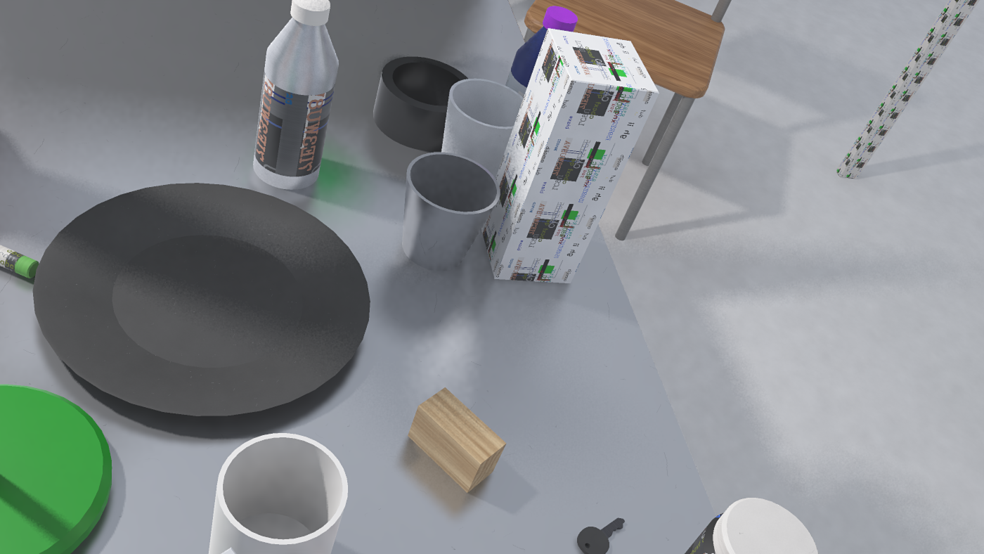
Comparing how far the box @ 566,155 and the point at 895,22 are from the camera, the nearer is the box @ 566,155.
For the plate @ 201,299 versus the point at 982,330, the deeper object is the point at 982,330.
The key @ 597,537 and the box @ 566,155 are 29 centimeters apart.
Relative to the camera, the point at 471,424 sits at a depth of 64 centimeters.
